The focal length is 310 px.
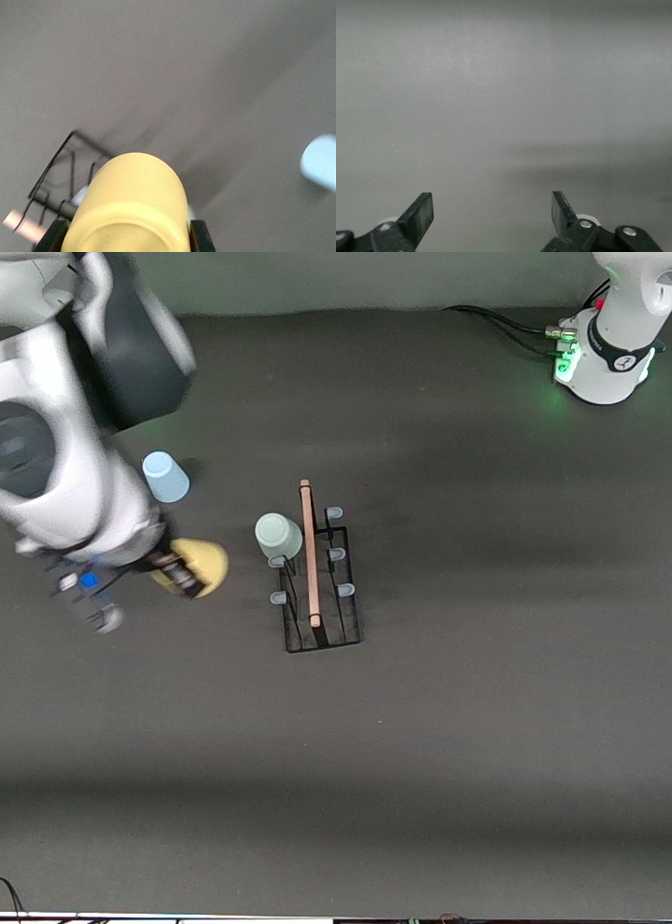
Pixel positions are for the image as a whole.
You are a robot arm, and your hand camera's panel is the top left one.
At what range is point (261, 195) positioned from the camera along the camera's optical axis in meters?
0.554

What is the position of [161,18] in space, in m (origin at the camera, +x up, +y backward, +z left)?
(0.157, -0.454, 0.009)

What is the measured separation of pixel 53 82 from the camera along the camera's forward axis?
0.449 metres

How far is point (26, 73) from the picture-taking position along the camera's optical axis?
43.9 centimetres

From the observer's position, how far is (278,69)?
50.3cm

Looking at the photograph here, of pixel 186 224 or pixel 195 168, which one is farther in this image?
pixel 195 168

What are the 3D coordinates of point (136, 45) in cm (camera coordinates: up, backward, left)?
(11.9, -45.6, 4.7)

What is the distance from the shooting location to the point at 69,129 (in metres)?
0.470

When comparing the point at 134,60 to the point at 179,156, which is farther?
the point at 179,156

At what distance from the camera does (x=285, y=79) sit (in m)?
0.509

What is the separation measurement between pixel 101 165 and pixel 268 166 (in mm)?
283

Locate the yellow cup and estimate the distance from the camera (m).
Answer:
[125,237], 0.127 m

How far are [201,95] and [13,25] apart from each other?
0.970 feet

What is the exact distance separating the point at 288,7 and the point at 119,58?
266mm

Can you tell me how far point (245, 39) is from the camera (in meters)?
0.482

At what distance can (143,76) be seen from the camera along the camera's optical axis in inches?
18.48

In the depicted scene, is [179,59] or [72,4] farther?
[179,59]

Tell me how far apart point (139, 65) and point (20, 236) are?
0.345 meters
